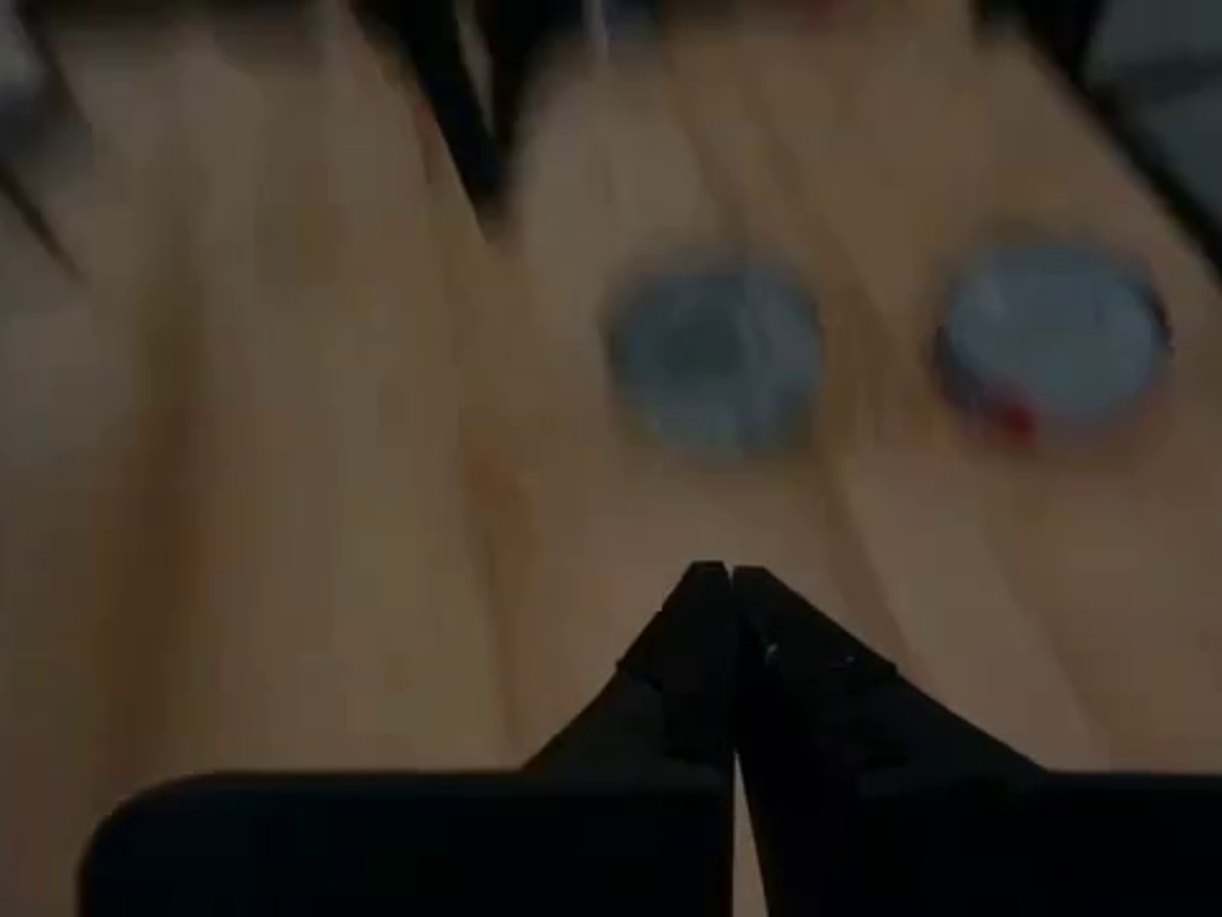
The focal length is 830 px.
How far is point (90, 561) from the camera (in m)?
0.322
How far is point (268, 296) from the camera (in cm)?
38.9
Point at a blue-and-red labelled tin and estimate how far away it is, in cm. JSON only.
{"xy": [1055, 332], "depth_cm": 31.5}
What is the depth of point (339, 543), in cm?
32.0
